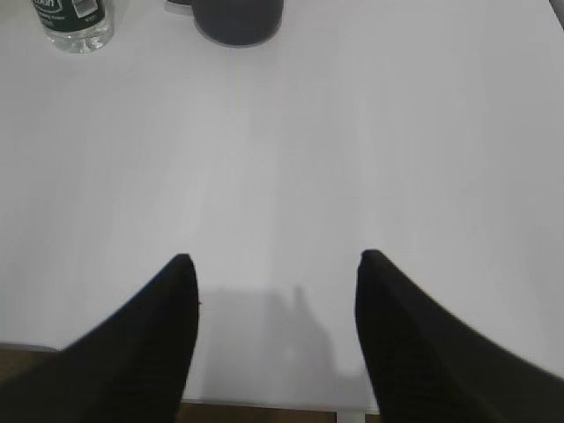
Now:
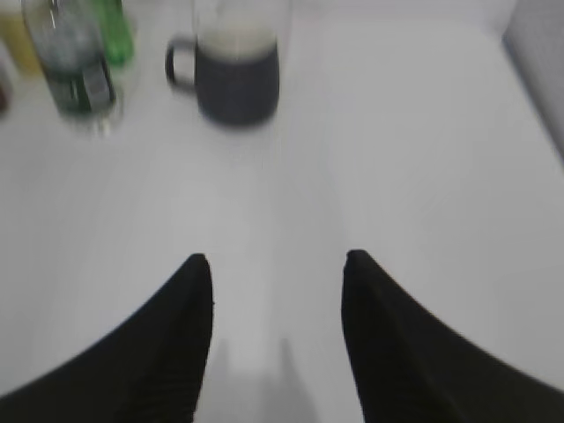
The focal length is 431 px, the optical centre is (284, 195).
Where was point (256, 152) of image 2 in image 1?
[258, 72]
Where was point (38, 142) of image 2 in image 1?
[24, 59]
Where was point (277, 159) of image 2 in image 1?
[280, 79]
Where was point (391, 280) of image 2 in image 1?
on the gripper
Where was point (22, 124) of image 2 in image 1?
[6, 40]
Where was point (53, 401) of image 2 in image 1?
on the gripper
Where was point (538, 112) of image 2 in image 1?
out of view
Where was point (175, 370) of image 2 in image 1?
on the gripper
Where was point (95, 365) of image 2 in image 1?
on the gripper
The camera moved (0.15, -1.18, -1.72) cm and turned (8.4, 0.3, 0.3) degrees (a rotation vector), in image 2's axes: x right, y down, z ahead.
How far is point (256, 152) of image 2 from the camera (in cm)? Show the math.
In image 1: (258, 72)
Lens distortion: small
With the camera's turn undone = (258, 72) rotated by (-8.4, -0.3, -0.3) degrees = (256, 138)
Parallax in y = 138 - 152 = -14 px
Pixels from centre = 138 - 195 = -57 px
Depth = (focal length · move down - pixels from centre · move ahead) / parallax = (431 · (-1.18) - (-57) · (-1.72)) / (-14) = (-508.58 - 98.04) / (-14) = -606.62 / (-14) = 43.3 cm
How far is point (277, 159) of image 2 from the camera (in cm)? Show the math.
In image 1: (280, 79)
Lens distortion: small
With the camera's turn undone = (280, 79) rotated by (-8.4, -0.3, -0.3) degrees = (277, 145)
Parallax in y = 145 - 159 = -14 px
Pixels from centre = 145 - 195 = -50 px
Depth = (focal length · move down - pixels from centre · move ahead) / parallax = (431 · (-1.18) - (-50) · (-1.72)) / (-14) = (-508.58 - 86) / (-14) = -594.58 / (-14) = 42.5 cm
